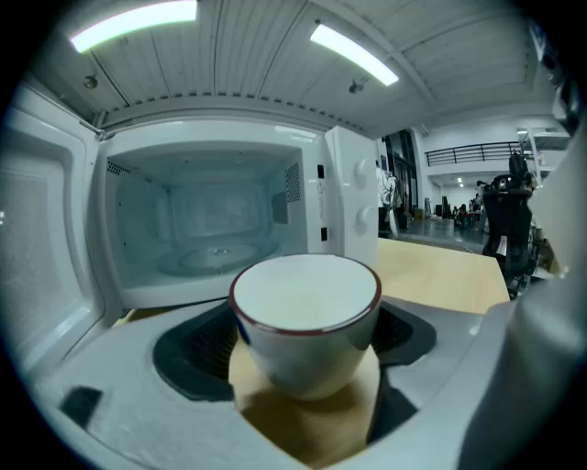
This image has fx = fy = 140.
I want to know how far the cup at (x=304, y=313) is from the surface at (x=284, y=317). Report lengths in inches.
About 0.4 inches.

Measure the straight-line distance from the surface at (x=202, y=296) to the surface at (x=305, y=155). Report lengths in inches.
About 9.8 inches.

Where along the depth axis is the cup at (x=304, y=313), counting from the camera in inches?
About 2.5 inches.

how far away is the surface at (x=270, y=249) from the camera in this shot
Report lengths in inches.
About 10.9 inches.

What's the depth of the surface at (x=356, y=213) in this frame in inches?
About 8.1 inches.

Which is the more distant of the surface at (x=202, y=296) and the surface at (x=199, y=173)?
The surface at (x=199, y=173).

